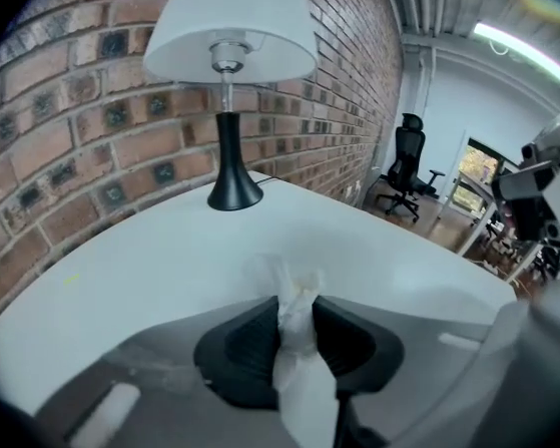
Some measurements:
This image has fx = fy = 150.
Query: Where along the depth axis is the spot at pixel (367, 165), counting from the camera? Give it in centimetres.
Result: Around 131.2 cm
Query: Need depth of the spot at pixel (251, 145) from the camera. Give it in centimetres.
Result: Around 35.4 cm
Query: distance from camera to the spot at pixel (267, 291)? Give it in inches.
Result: Around 4.9 in
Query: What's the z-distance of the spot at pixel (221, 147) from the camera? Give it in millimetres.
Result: Around 200 mm
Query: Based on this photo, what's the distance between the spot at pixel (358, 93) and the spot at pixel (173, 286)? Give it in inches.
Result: Around 41.8 in
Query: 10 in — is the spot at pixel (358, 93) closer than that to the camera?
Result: Nope
